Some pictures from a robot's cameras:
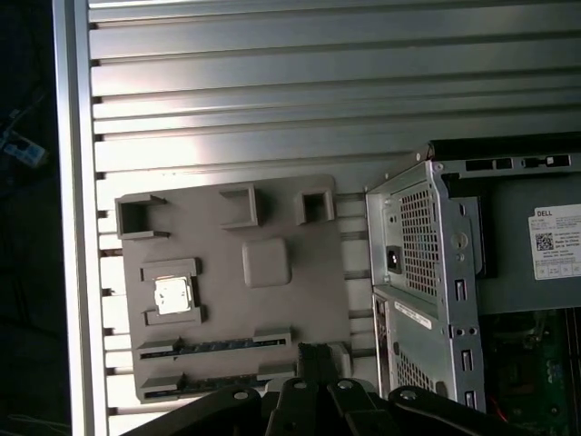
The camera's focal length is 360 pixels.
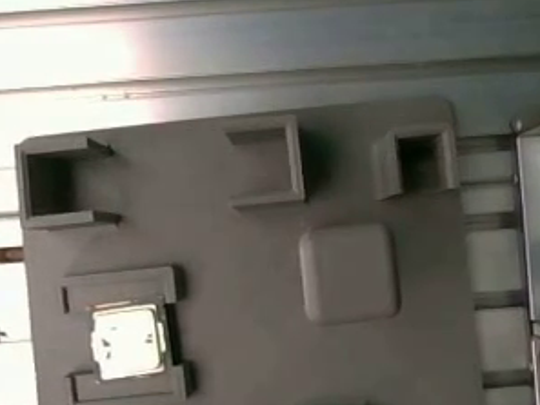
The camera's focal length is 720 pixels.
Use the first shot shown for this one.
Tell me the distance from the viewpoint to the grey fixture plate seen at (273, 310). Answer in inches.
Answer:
14.1 inches
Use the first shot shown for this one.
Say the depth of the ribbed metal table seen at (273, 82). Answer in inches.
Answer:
14.7 inches
